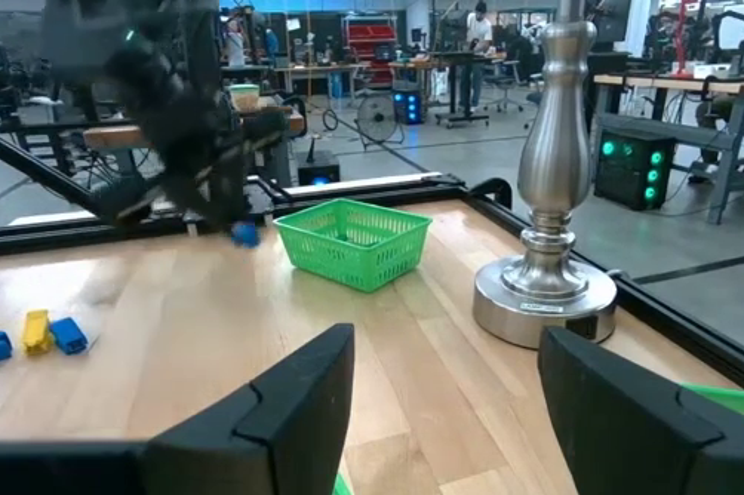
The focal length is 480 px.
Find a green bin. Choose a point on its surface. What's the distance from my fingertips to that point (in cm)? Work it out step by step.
Where the fingertips would meet: pixel (454, 350), depth: about 10.9 cm
Green bin: pixel (344, 251), depth: about 49.2 cm
Ahead = object depth - fingertip depth = 49.2 - 10.9 = 38.3 cm
Right of the fingertips: about -7.5 cm
Down from the fingertips: about -3.6 cm
Straight-line distance = sqrt(ahead^2 + right^2 + down^2) = sqrt(38.3^2 + (-7.5)^2 + (-3.6)^2) = 39.2 cm
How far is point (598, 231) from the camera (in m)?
2.799
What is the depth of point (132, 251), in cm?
63.0
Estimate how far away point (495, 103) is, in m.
5.199
